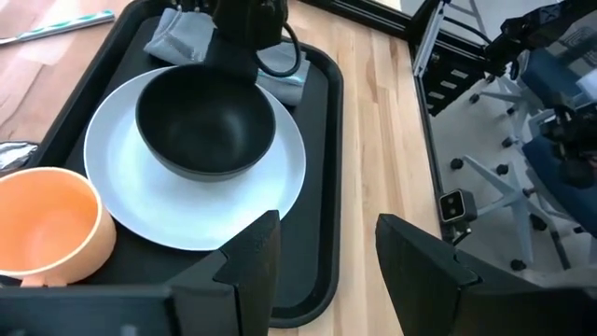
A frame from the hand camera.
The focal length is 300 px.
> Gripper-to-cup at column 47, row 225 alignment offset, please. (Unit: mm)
left by 263 mm / down by 97 mm
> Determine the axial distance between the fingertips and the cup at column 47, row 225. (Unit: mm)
164 mm
